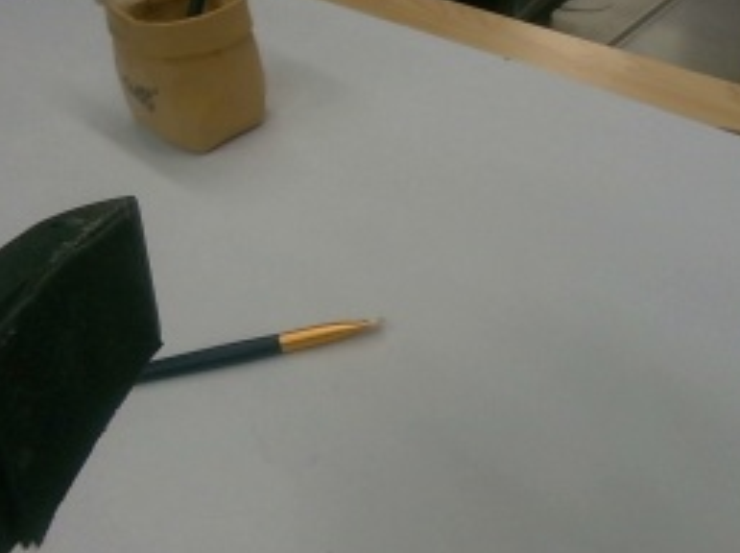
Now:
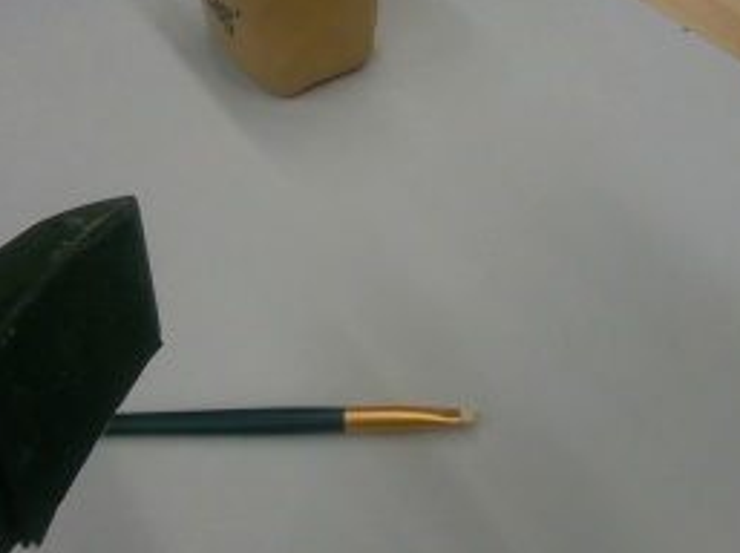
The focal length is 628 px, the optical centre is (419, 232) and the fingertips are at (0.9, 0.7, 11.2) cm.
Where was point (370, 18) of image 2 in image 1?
[258, 83]
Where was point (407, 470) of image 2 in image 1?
[336, 371]
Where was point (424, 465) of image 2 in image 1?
[349, 365]
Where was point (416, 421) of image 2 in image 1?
[335, 333]
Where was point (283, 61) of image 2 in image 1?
[196, 122]
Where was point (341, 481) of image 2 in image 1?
[284, 385]
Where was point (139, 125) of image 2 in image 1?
[86, 191]
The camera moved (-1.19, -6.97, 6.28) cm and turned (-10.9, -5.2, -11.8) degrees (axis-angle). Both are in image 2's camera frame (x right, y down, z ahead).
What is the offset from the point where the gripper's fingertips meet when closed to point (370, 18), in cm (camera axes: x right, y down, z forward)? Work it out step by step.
Match in image 1: (258, 83)
Lens distortion: small
Without the rotation = (258, 83) rotated by (10.9, 5.2, 11.8) degrees = (356, -73)
Shift in y = -73 - 18 = -91 px
Pixels from centre = -73 - 232 = -305 px
Depth = (focal length · move down - pixels from centre · move ahead) / shift = (628 · (-6.97) - (-305) · 6.28) / (-91) = (-4377.16 - (-1915.4)) / (-91) = -2461.76 / (-91) = 27.1 cm
Right of the camera = (x - centre x) · depth / focal length = (370 - 419) · 27.1 / 628 = -2.1 cm
Down from the camera = (y - centre y) · depth / focal length = (18 - 232) · 27.1 / 628 = -9.2 cm
Offset = (right, down, depth) - fingertips = (-2.1, -9.2, 27.1) - (0.9, 0.7, 11.2) = (-3.0, -9.9, 15.9) cm
Would the fingertips close on that exact spot? no
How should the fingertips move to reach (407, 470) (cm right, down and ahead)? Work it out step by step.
Match in image 1: (336, 371)
Lens distortion: small
Without the rotation = (336, 371) rotated by (10.9, 5.2, 11.8) degrees = (381, 236)
Shift in y = 236 - 470 = -234 px
Pixels from centre = 236 - 232 = 4 px
Depth = (focal length · move down - pixels from centre · move ahead) / shift = (628 · (-6.97) - 4 · 6.28) / (-234) = (-4377.16 - 25.12) / (-234) = -4402.28 / (-234) = 18.8 cm
Right of the camera = (x - centre x) · depth / focal length = (407 - 419) · 18.8 / 628 = -0.4 cm
Down from the camera = (y - centre y) · depth / focal length = (470 - 232) · 18.8 / 628 = 7.1 cm
Offset = (right, down, depth) - fingertips = (-0.4, 7.1, 18.8) - (0.9, 0.7, 11.2) = (-1.3, 6.4, 7.6) cm
Would the fingertips close on that exact spot? no
